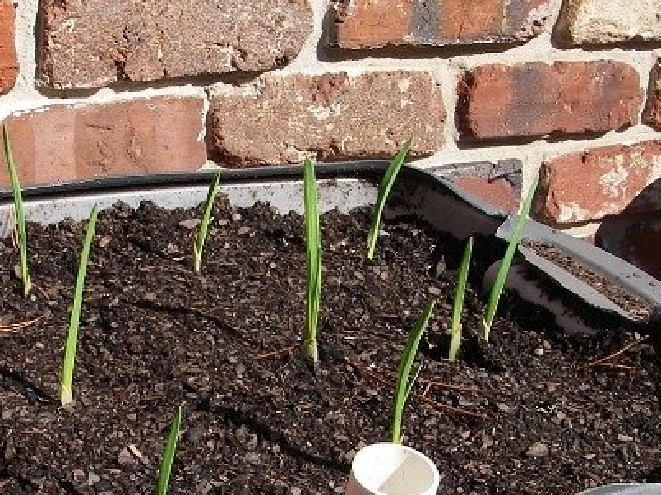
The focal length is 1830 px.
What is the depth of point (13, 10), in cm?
126.3
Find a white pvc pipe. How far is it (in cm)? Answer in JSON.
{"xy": [387, 494], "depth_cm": 89.1}
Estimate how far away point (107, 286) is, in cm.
117.3
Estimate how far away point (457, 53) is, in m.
1.43
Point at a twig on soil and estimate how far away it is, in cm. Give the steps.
Location: (612, 357)
Endpoints: (579, 367), (643, 339)
Size in the image = sqrt((643 - 579)^2 + (367 - 339)^2) = 70 px
True size ≈ 4.2 cm
Depth = focal length * true size / size in the image = 1830 * 4.2 / 70 = 109.8 cm
